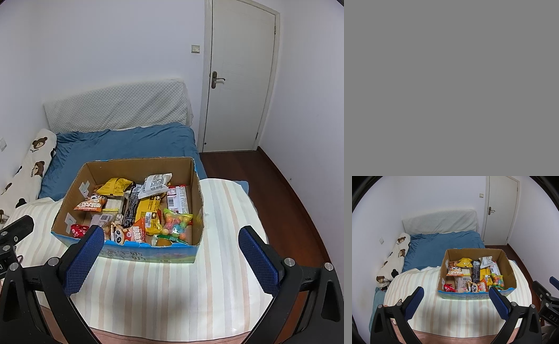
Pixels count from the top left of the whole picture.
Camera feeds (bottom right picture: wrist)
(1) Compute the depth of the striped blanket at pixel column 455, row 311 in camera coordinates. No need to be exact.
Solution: 31 cm
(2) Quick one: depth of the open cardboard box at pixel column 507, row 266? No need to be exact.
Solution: 35 cm
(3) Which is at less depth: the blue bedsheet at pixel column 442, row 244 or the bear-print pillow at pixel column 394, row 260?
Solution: the bear-print pillow
